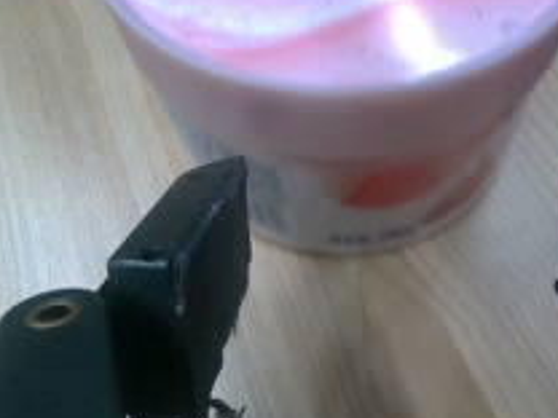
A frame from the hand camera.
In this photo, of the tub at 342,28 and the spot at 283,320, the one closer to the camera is the tub at 342,28.
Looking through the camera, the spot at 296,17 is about 0.091 m away.
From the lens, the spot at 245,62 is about 0.088 m away.
